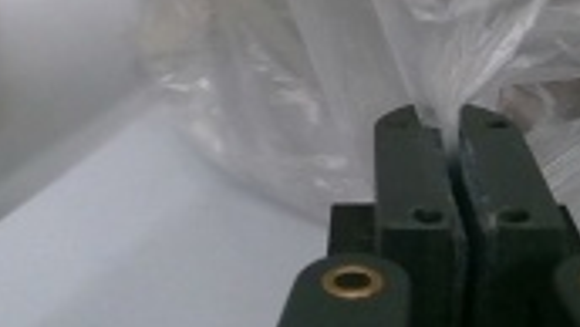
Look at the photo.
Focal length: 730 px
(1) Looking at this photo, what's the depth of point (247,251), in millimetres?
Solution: 149 millimetres
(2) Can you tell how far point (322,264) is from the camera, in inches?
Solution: 3.0 inches
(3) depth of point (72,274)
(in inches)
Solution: 5.7 inches
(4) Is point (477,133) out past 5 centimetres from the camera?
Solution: yes
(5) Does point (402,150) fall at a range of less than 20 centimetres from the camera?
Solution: yes
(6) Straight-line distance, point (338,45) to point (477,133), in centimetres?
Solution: 4.4 centimetres
